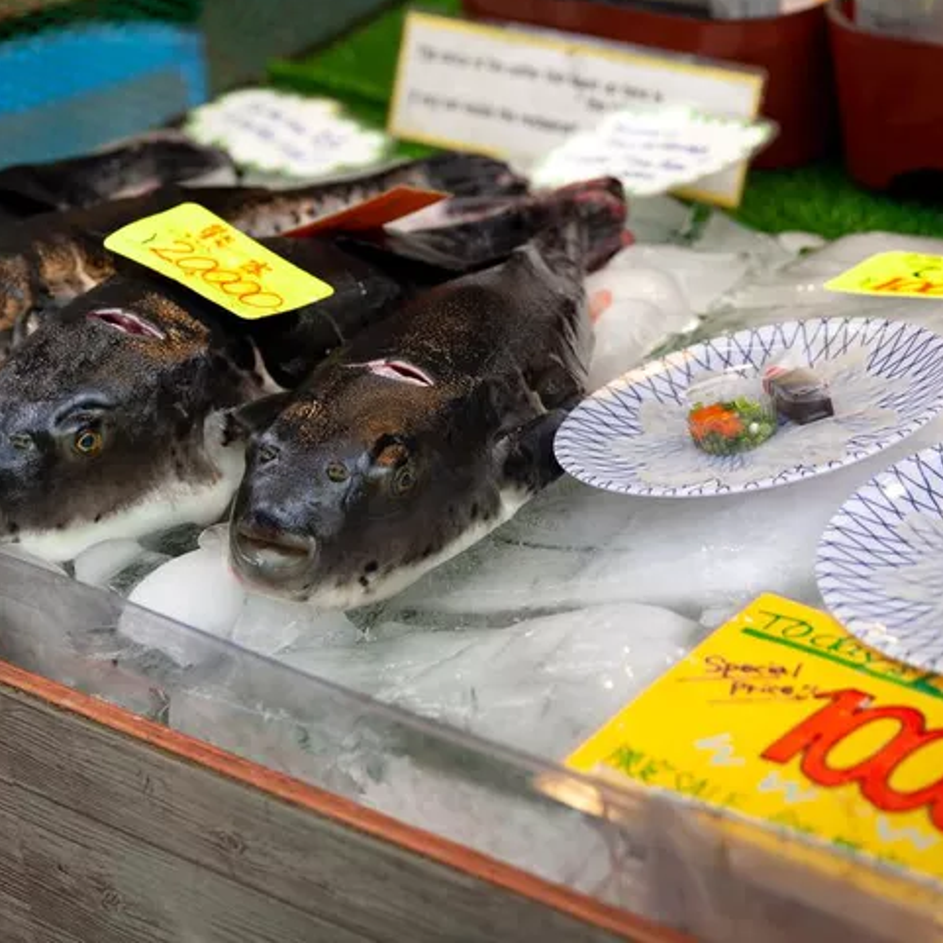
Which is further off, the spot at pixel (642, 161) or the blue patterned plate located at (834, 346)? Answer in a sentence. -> Between the spot at pixel (642, 161) and the blue patterned plate located at (834, 346), the greater distance from the camera belongs to the spot at pixel (642, 161).
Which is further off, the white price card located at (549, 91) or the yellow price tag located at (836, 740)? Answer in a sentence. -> Between the white price card located at (549, 91) and the yellow price tag located at (836, 740), the greater distance from the camera belongs to the white price card.
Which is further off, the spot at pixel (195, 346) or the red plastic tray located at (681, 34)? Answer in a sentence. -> Between the spot at pixel (195, 346) and the red plastic tray located at (681, 34), the greater distance from the camera belongs to the red plastic tray located at (681, 34).
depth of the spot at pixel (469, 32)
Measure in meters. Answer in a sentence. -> The camera is separated from the spot at pixel (469, 32) by 1.517 meters.
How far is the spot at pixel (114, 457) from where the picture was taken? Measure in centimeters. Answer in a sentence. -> The estimated depth of the spot at pixel (114, 457) from the camera is 105.4 centimeters.
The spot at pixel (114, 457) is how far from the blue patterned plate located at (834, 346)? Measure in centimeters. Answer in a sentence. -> The blue patterned plate located at (834, 346) and the spot at pixel (114, 457) sit about 30.9 centimeters from each other.
